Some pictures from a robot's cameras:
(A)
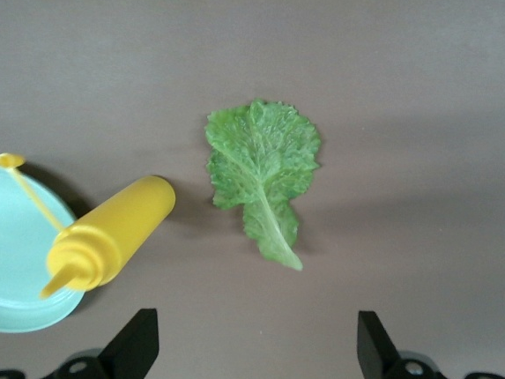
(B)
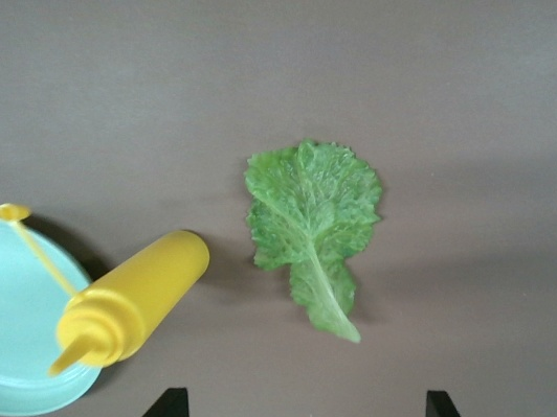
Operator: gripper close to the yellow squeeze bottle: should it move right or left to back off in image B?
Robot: Right
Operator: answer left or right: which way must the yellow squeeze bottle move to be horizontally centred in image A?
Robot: Right
